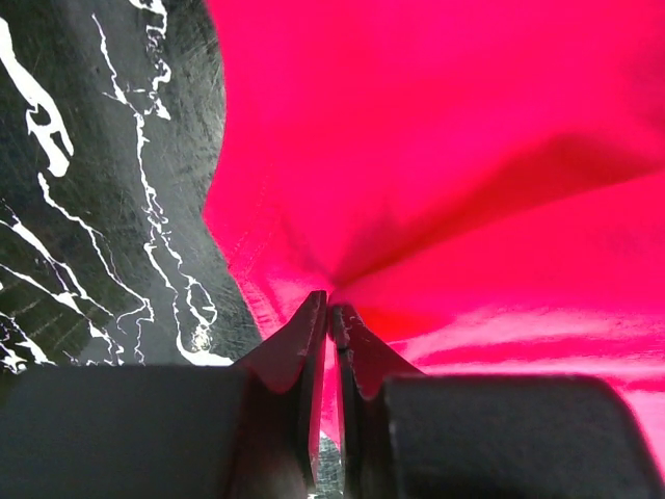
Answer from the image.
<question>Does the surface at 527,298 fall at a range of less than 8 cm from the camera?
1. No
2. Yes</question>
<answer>1</answer>
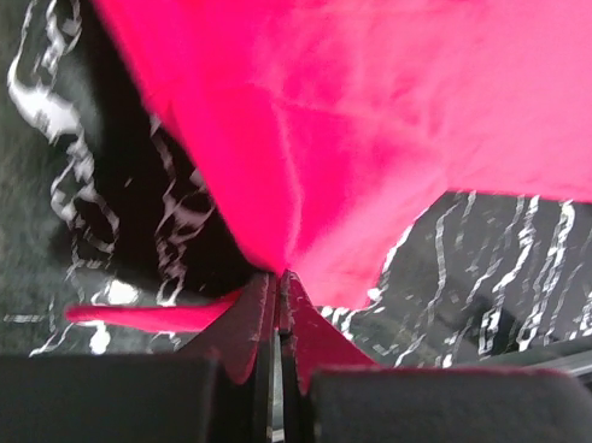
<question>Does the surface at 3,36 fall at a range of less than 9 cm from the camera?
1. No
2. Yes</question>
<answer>1</answer>
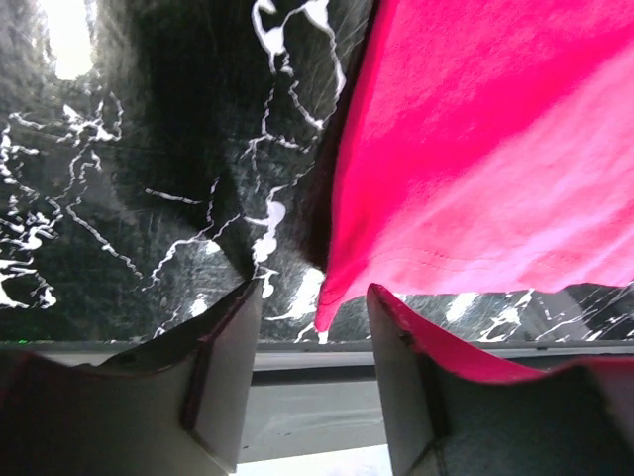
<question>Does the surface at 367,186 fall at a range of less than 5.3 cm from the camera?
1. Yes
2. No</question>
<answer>2</answer>
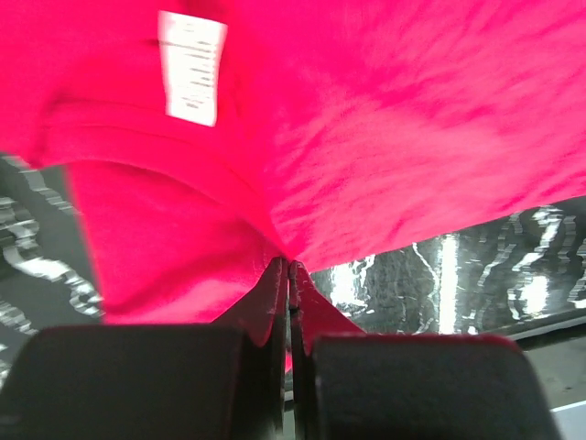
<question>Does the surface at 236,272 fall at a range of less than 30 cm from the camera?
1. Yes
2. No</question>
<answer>1</answer>
